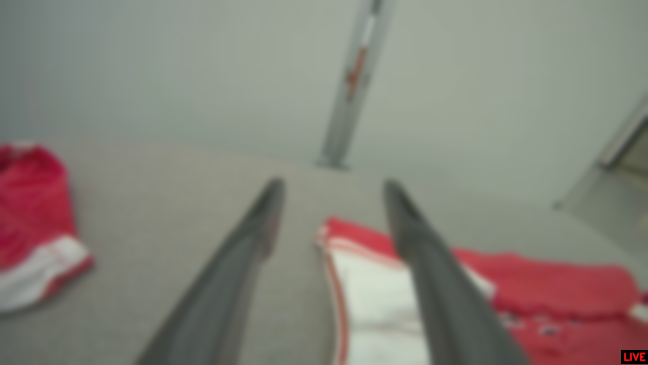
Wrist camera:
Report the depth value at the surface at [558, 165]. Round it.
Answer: 87 cm
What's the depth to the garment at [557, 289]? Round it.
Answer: 27 cm
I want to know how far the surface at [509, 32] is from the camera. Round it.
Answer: 63 cm
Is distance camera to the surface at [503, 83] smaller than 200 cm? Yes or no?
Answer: yes
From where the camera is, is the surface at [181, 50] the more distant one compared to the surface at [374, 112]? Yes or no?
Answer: no
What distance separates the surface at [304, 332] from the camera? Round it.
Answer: 18 cm
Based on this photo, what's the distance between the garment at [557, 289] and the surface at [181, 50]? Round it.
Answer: 80 cm
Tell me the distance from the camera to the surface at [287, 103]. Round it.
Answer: 66 cm
